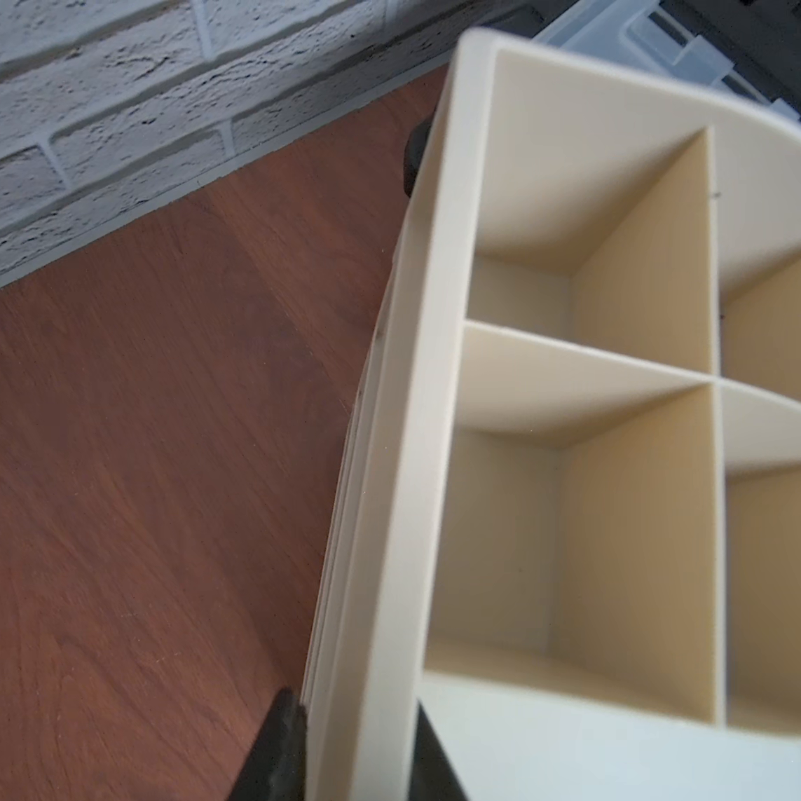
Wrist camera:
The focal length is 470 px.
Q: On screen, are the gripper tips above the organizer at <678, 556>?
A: No.
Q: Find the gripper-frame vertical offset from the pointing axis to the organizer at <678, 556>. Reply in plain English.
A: 0.020 m up in the wrist view.
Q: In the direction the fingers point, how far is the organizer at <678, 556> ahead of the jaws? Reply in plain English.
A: Something like 0.017 m.
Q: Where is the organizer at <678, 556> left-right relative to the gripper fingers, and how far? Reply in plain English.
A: About 0.071 m right, I think.
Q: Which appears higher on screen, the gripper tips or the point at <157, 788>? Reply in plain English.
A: In the photo, the gripper tips appear higher than the point at <157, 788>.
